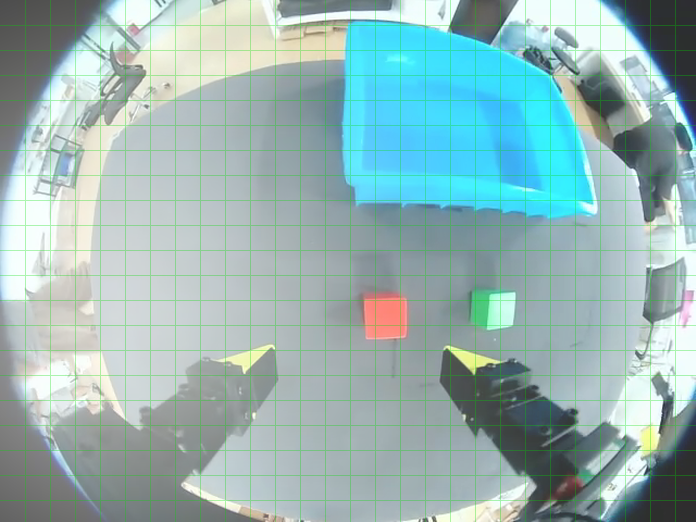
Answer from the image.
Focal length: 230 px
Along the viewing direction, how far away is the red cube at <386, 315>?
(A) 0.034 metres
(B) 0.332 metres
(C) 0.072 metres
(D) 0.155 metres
(D)

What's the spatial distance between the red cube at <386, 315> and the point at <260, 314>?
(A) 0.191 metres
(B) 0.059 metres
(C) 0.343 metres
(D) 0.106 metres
(D)

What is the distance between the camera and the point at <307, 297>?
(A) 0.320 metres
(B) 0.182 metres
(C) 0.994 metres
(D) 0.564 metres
(B)

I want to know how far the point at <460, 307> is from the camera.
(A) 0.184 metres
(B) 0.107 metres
(A)

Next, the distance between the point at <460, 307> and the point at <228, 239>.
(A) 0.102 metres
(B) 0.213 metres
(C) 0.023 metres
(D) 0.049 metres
(B)

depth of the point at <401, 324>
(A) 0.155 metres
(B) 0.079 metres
(A)

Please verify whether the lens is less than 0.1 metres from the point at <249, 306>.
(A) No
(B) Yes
(A)

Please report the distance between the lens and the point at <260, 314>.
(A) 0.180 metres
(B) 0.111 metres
(A)

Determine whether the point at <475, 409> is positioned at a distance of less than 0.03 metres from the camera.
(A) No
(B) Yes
(A)

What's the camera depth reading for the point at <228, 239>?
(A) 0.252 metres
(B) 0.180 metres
(B)

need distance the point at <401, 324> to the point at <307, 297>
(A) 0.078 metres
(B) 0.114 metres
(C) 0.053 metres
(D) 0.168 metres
(A)

